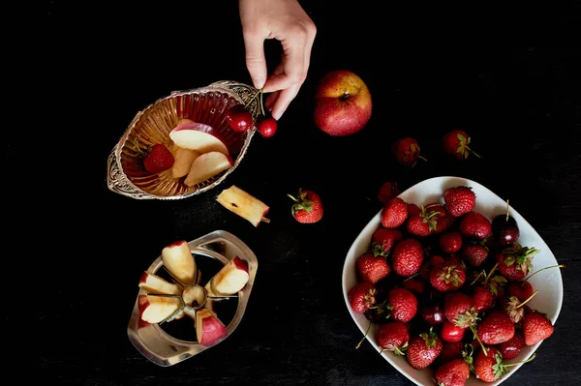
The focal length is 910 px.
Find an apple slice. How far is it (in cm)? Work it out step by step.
Location: (198, 137)
Opposite edges: (171, 130), (227, 148)
Apparent span = sqrt((227 - 171)^2 + (148 - 130)^2) = 59 px
True span: about 6.1 cm
Depth = focal length * true span / apparent span = 910 * 6.1 / 59 = 94.1 cm
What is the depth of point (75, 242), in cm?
99.6
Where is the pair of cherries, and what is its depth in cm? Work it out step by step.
Location: (246, 120)
Opposite edges: (227, 112), (276, 127)
Apparent span = sqrt((276 - 227)^2 + (127 - 112)^2) = 51 px
True span: about 5.5 cm
Depth = focal length * true span / apparent span = 910 * 5.5 / 51 = 98.1 cm
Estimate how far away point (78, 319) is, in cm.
98.2
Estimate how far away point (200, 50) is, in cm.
103.7
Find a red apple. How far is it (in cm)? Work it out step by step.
Location: (342, 103)
Opposite edges: (340, 135), (344, 70)
Apparent span = sqrt((344 - 340)^2 + (135 - 70)^2) = 65 px
True span: about 7.2 cm
Depth = focal length * true span / apparent span = 910 * 7.2 / 65 = 100.8 cm
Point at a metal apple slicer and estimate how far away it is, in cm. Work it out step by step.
Location: (192, 297)
Opposite edges: (141, 353), (241, 241)
Apparent span = sqrt((241 - 141)^2 + (353 - 241)^2) = 150 px
True span: about 15.9 cm
Depth = focal length * true span / apparent span = 910 * 15.9 / 150 = 96.5 cm
